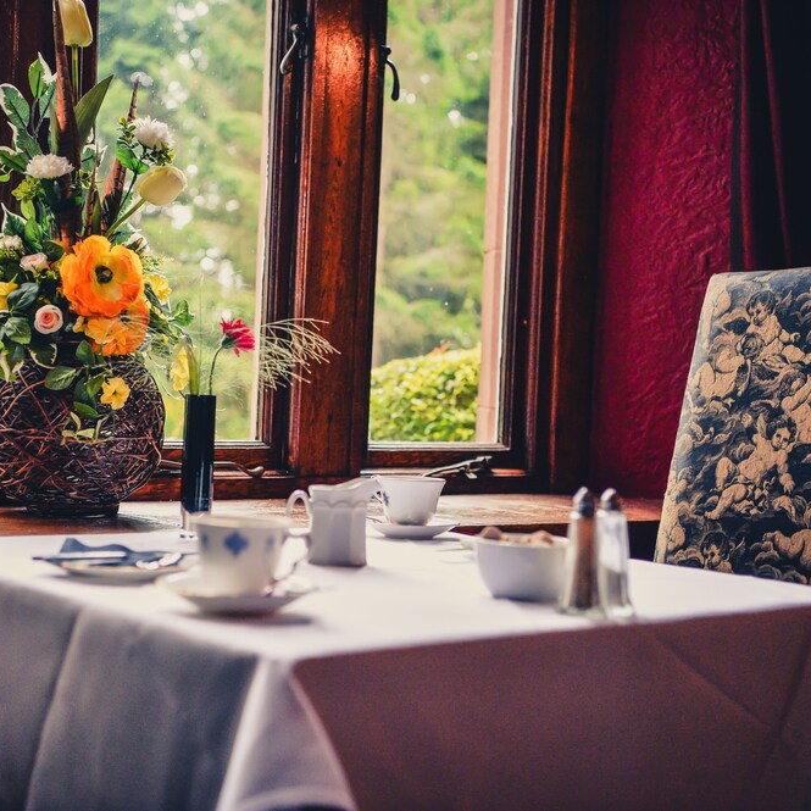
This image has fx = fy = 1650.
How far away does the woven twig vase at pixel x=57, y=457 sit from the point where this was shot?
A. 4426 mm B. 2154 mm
B. 2154 mm
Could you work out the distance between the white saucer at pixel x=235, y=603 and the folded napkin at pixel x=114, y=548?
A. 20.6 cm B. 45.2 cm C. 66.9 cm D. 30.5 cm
D. 30.5 cm
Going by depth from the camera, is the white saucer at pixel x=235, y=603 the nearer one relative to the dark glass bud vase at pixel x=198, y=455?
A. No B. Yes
B. Yes
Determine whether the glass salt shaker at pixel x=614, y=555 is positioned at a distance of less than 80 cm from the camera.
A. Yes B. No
B. No
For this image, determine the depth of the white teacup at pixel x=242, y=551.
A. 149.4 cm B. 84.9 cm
A. 149.4 cm
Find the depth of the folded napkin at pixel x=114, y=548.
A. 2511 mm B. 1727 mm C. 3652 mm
B. 1727 mm
